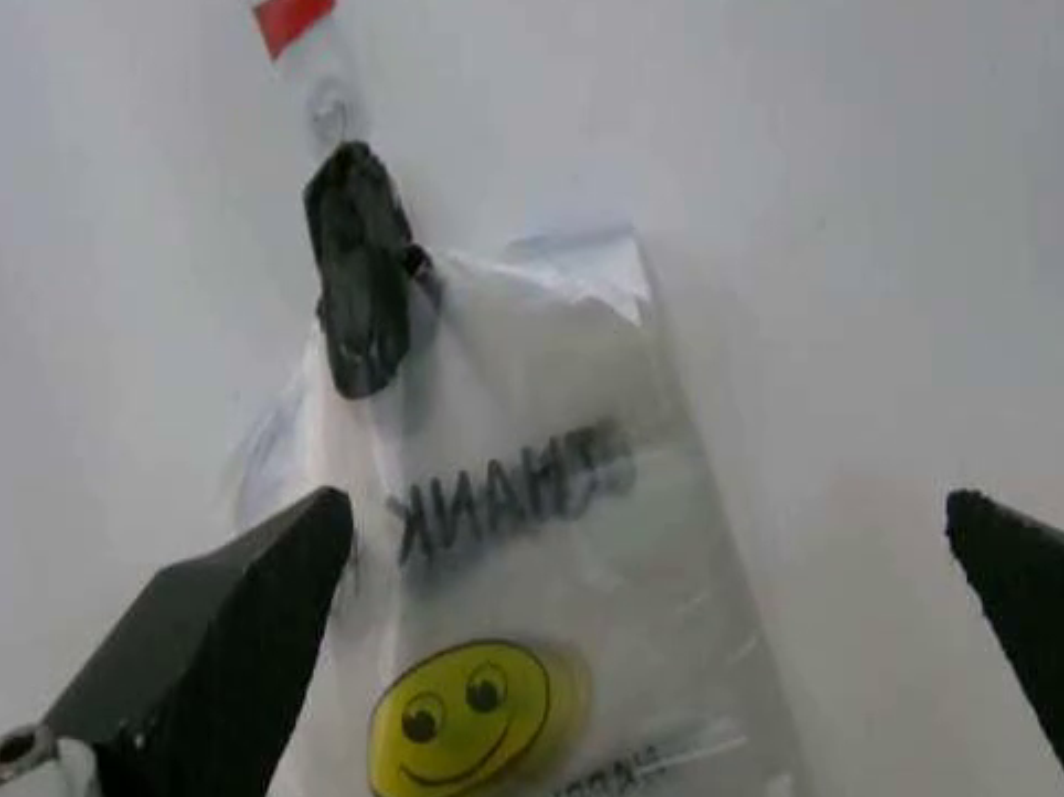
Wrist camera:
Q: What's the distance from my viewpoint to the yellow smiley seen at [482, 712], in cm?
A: 40
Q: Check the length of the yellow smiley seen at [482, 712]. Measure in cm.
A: 12
